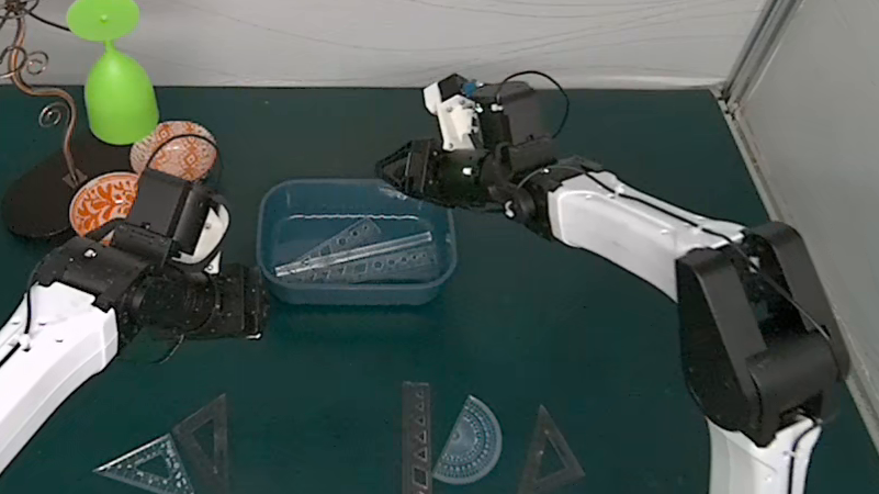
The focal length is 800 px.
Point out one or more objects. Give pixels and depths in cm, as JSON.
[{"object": "clear protractor", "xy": [475, 439], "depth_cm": 89.0}, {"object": "metal wire cup stand", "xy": [38, 200], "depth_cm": 107.4}, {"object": "green plastic goblet", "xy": [120, 109], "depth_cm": 92.1}, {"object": "brown stencil ruler", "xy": [417, 395], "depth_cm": 92.5}, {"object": "brown tall triangle ruler", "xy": [205, 433], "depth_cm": 89.5}, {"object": "brown small triangle ruler", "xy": [553, 464], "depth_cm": 87.8}]
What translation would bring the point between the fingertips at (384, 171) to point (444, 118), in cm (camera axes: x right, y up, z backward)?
6.4, 6.1, 6.1
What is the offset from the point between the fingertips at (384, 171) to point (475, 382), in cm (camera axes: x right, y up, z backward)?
10.5, -24.7, 3.0
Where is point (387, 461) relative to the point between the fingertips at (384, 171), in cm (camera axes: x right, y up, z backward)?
-0.2, -32.0, 8.3
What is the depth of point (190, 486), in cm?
86.0
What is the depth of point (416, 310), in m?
1.00
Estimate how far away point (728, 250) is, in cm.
58.2
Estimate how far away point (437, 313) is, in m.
1.00
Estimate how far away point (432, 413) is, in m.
0.92
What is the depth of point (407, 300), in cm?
100.6
